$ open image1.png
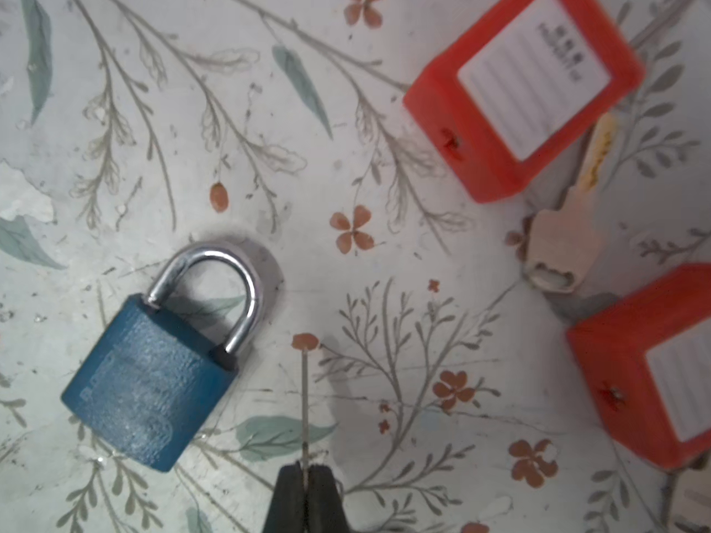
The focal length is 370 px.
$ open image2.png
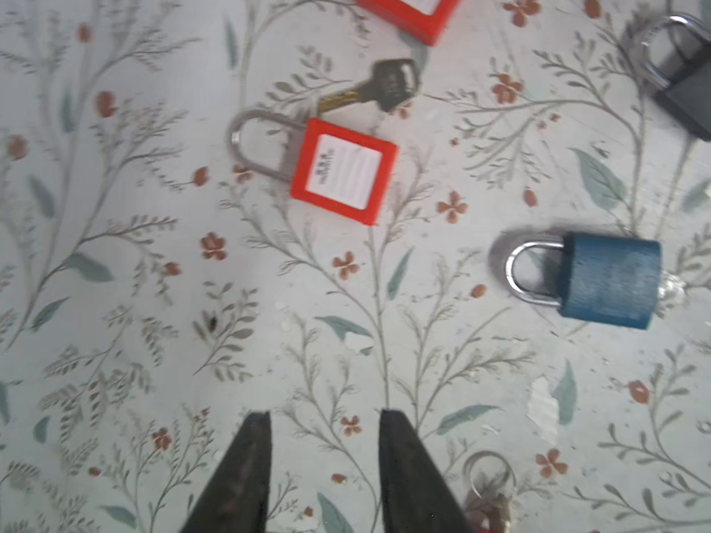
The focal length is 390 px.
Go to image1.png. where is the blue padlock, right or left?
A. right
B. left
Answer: B
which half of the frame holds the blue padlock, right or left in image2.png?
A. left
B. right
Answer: B
